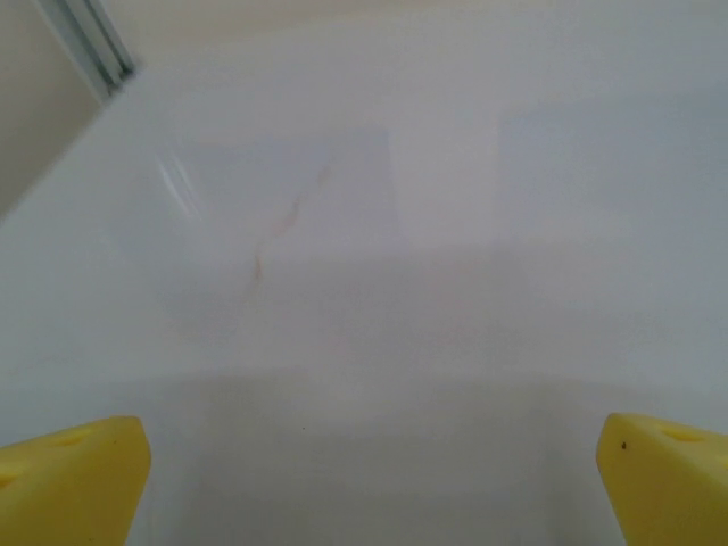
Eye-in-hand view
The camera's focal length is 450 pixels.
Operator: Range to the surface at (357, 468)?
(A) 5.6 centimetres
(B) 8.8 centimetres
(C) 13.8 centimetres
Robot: (C)
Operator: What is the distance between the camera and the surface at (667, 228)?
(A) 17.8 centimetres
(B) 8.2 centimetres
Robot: (A)
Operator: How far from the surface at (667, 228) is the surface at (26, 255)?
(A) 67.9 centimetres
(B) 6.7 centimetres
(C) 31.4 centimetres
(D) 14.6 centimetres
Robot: (C)
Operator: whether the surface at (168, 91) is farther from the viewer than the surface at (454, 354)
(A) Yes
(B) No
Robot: (A)
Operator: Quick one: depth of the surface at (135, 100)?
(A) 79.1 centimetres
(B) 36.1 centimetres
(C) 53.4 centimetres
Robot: (B)
